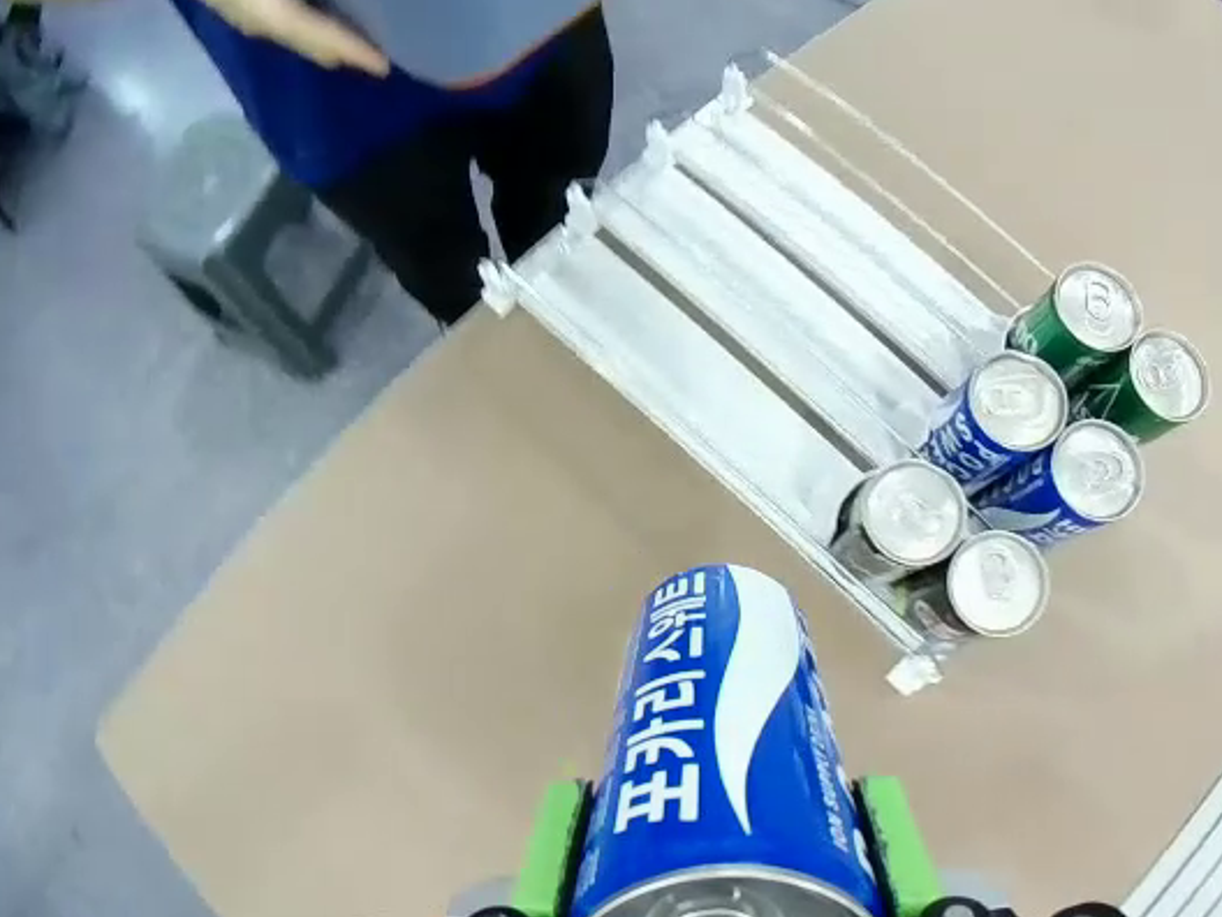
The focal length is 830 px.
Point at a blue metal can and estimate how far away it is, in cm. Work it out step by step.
Position in the image: (1010, 408)
Edges: (960, 387), (1029, 455)
Size in pixels = √((1029 - 960)² + (455 - 387)²) = 97 px
True size ≈ 4.7 cm
Distance = focal length · true size / size in pixels = 830 · 4.7 / 97 = 40.2 cm
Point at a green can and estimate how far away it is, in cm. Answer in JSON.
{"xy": [1149, 390], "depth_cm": 38.8}
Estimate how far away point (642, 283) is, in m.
0.528
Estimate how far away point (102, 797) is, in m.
1.267
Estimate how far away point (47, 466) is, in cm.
135.1
